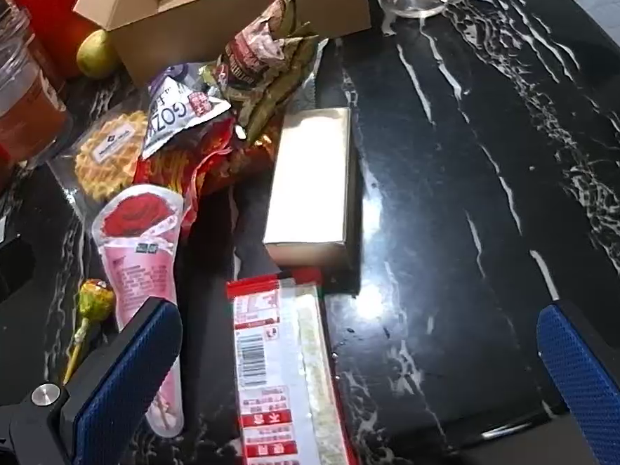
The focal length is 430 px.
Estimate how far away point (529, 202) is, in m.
0.26
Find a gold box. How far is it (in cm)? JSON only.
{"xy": [313, 179], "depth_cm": 24.9}
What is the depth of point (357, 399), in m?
0.20
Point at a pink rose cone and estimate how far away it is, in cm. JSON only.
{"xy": [141, 256], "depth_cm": 23.9}
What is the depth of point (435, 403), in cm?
19.8
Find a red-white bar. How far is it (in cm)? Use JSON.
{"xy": [292, 390], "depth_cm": 20.2}
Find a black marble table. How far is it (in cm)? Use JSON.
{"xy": [510, 151], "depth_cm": 29.2}
